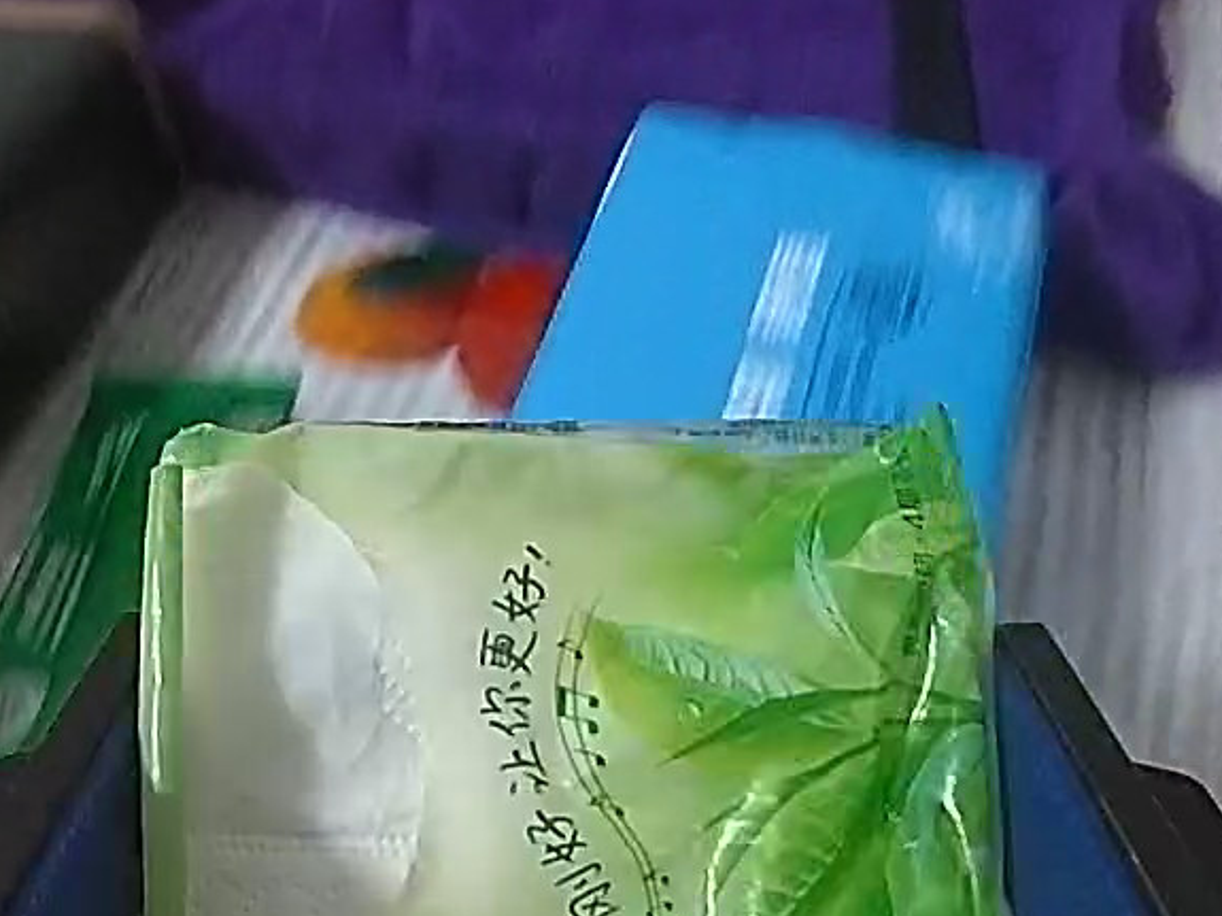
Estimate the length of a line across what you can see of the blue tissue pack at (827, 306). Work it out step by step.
Physical size ≈ 8.5 cm
Edges: (585, 243), (1027, 359)
Size in the image = √((1027 - 585)² + (359 - 243)²) = 457 px
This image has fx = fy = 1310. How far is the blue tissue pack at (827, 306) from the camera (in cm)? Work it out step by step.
Distance = focal length · physical size / size in the image = 1310 · 8.5 / 457 = 24.4 cm
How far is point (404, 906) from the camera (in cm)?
9.0
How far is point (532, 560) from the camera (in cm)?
10.3
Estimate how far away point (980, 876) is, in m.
0.094
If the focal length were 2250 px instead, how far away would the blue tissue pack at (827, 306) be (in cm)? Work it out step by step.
Distance = focal length · physical size / size in the image = 2250 · 8.5 / 457 = 41.8 cm
